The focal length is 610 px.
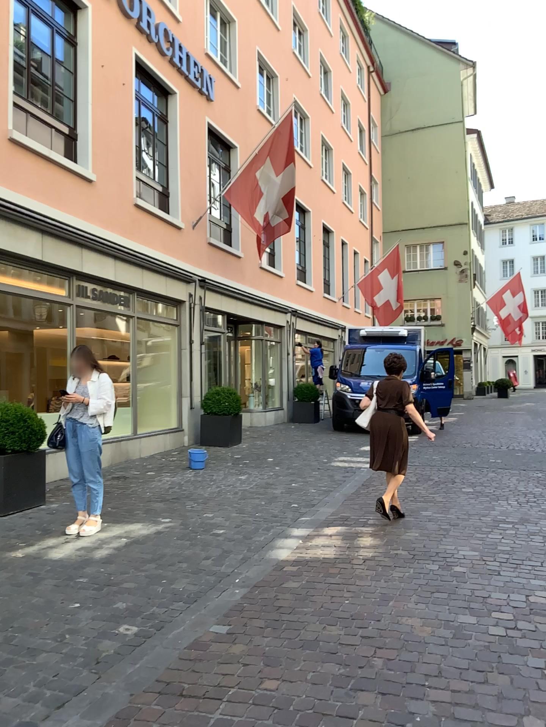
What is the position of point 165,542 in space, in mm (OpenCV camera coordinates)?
(-881, 1463, 4891)

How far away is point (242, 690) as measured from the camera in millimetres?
2617

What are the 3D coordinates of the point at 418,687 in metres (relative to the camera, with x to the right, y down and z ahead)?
(0.62, 1.40, 2.60)

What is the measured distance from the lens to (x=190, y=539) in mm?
4969

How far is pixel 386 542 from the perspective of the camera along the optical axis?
4715 millimetres

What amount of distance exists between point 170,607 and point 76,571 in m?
0.98

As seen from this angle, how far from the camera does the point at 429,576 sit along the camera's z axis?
3945 millimetres

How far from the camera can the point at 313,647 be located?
2.99 m

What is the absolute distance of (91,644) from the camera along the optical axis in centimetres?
310

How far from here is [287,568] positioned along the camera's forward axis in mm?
4211

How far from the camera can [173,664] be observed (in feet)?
9.47

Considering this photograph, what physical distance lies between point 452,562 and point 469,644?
127cm

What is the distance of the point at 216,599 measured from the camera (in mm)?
3699

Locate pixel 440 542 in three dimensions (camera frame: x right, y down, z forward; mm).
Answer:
(1285, 1398, 4676)
